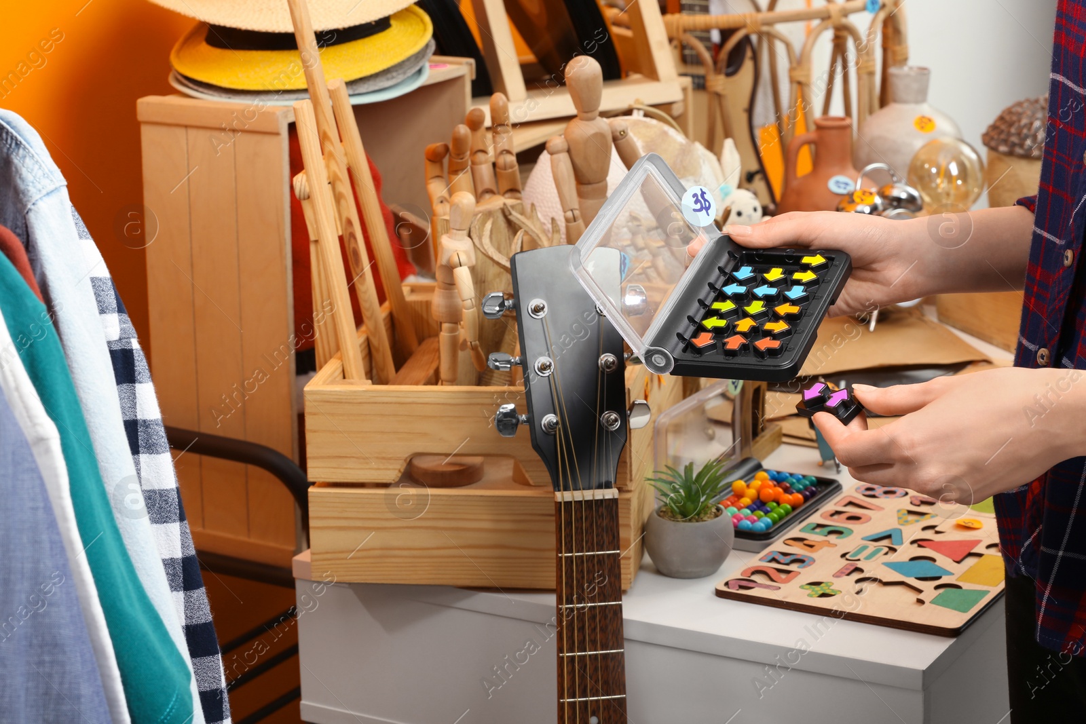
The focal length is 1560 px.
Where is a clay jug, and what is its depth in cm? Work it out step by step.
Location: (823, 168)
Edges: (798, 211), (844, 116)
Size in the image = sqrt((844 - 798)^2 + (211 - 116)^2) = 106 px
True size ≈ 15.2 cm
Depth = focal length * true size / size in the image = 1560 * 15.2 / 106 = 223.7 cm
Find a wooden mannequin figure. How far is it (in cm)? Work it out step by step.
Location: (457, 291)
Edges: (455, 382), (457, 193)
Size in the image = sqrt((457 - 455)^2 + (382 - 193)^2) = 189 px
True size ≈ 18.9 cm
Depth = focal length * true size / size in the image = 1560 * 18.9 / 189 = 156.0 cm
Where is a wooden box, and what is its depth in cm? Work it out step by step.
Location: (249, 283)
Edges: (197, 544), (288, 105)
Size in the image = sqrt((288 - 197)^2 + (544 - 105)^2) = 448 px
True size ≈ 54.7 cm
Depth = focal length * true size / size in the image = 1560 * 54.7 / 448 = 190.5 cm
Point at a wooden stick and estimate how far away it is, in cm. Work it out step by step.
Location: (329, 240)
Edges: (301, 101), (356, 379)
Size in the image = sqrt((356 - 301)^2 + (379 - 101)^2) = 283 px
True size ≈ 29.0 cm
Depth = focal length * true size / size in the image = 1560 * 29.0 / 283 = 159.9 cm
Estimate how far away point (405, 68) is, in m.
2.00
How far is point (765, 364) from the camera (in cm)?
131.7
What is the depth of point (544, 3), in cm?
230.9
